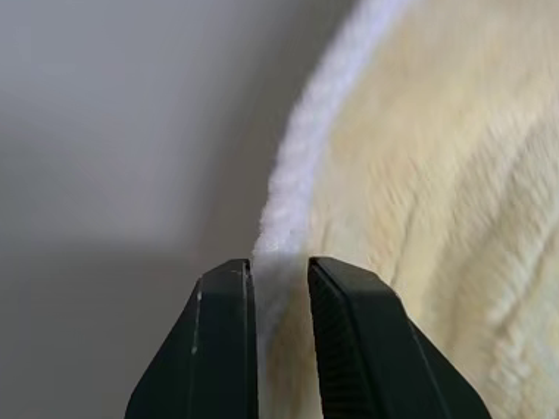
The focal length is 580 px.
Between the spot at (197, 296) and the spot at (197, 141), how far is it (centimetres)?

Looks like 7.5 cm.

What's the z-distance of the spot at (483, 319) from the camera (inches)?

The depth is 4.7 in.

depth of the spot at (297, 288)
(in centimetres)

It's roughly 9.3 cm from the lens.

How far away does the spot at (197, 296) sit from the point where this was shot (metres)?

It's 0.077 m away.

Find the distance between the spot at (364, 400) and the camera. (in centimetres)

Somewhere near 6.6 cm.

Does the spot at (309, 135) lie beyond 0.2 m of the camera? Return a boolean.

false

